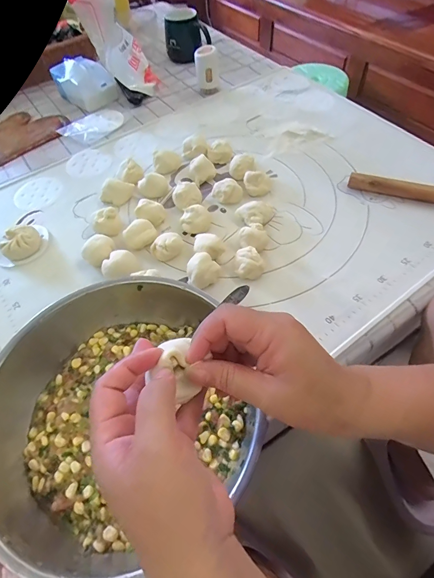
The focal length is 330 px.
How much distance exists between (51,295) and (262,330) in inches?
14.87

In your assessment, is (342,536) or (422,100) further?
(422,100)

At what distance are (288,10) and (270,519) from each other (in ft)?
6.074

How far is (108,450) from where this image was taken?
185mm

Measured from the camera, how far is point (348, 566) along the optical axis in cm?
63.4

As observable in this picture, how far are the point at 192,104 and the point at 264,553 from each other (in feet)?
3.076

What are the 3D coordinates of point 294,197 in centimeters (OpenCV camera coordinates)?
(12.9, -15.4, 55.5)

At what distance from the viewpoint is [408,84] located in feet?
3.773

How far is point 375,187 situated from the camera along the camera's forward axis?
53.5 cm

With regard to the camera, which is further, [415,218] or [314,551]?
[314,551]

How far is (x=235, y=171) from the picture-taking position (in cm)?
57.1

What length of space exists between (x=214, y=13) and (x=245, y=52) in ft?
4.413

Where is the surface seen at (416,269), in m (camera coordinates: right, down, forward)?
(0.277, -0.028, 0.460)

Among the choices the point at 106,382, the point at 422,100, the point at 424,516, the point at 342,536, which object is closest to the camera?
the point at 106,382

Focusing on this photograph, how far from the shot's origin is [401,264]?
0.464 meters

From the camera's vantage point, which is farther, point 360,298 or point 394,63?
point 394,63

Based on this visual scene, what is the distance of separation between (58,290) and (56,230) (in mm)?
119

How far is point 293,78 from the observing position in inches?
30.43

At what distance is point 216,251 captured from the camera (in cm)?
47.3

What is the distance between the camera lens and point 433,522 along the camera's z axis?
0.586 metres

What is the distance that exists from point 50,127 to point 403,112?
1209mm

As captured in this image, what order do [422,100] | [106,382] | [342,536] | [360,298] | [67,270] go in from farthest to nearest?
[422,100] → [342,536] → [67,270] → [360,298] → [106,382]

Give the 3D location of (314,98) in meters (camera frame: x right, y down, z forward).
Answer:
(0.216, -0.423, 0.734)
